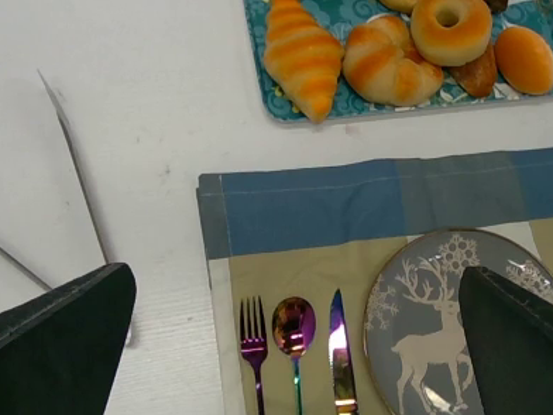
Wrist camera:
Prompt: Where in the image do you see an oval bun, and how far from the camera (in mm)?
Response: <528, 58>, 599 mm

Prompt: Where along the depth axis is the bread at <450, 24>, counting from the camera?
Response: 579 mm

